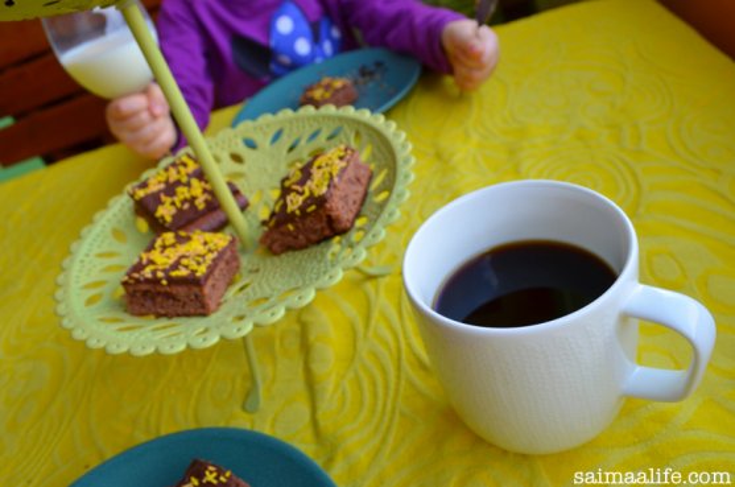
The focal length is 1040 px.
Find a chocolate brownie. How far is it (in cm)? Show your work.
Location: (181, 198)
Edge pixels: (128, 193), (247, 205)
Apparent size = √((247 - 128)² + (205 - 193)²) = 120 px
Real size ≈ 6.8 cm
Depth = focal length × real size / apparent size = 1040 × 6.8 / 120 = 58.9 cm
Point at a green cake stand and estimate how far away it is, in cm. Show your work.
Location: (259, 265)
Edge pixels: (71, 334), (407, 141)
Apparent size = √((407 - 71)² + (334 - 141)²) = 387 px
Real size ≈ 19.9 cm
Depth = focal length × real size / apparent size = 1040 × 19.9 / 387 = 53.5 cm
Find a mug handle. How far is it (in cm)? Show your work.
Location: (680, 324)
Edge pixels: (668, 400), (672, 292)
Apparent size = √((672 - 668)² + (400 - 292)²) = 108 px
Real size ≈ 4.1 cm
Depth = focal length × real size / apparent size = 1040 × 4.1 / 108 = 39.5 cm
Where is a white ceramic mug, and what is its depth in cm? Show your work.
Location: (558, 351)
Edge pixels: (429, 219), (680, 399)
Apparent size = √((680 - 429)² + (399 - 219)²) = 309 px
Real size ≈ 12.2 cm
Depth = focal length × real size / apparent size = 1040 × 12.2 / 309 = 41.1 cm
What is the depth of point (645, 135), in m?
0.599
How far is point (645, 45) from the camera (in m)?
0.674
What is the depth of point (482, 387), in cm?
40.9
